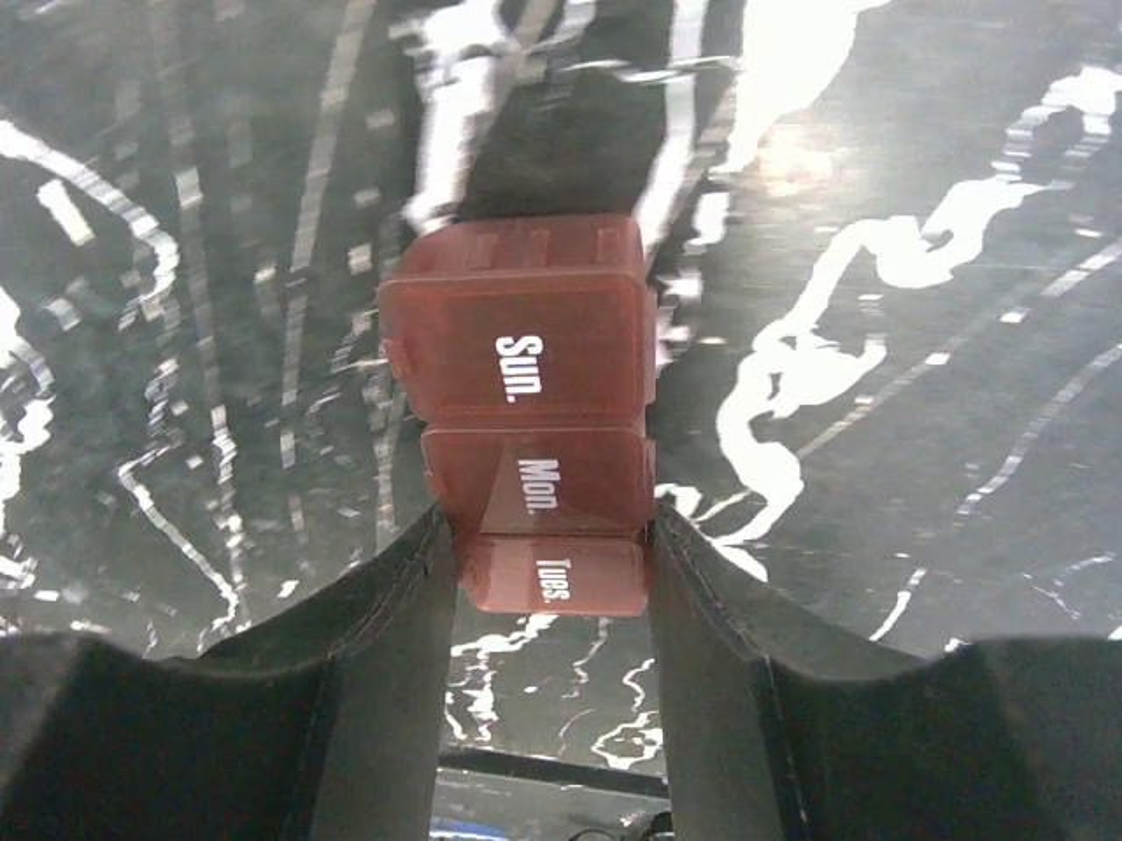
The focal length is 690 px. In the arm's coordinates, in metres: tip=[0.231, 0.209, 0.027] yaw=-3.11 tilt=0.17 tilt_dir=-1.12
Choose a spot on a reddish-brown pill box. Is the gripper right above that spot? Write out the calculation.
Reddish-brown pill box: at (516, 323)
Going straight down, the gripper lands at: (555, 518)
Gap right in the image ≈ -0.004 m
Gap up in the image ≈ 0.059 m
Image right, in the arm's axes = (cos(yaw), sin(yaw)) = (cos(-3.11), sin(-3.11)) = (-1.000, -0.032)
Image up, in the arm's axes = (-sin(yaw), cos(yaw)) = (0.032, -1.000)
Move = gap right × image right + gap up × image up = -0.004 × (-1.000, -0.032) + 0.059 × (0.032, -1.000) = (0.006, -0.059) m
New position = tip + move = (0.231, 0.209) + (0.006, -0.059) = (0.237, 0.150) m
Length of the move = √(0.006² + (-0.059)²) = 0.059 m
Lined up (within 0.02 m)? 0.059 ≥ 0.02, so no
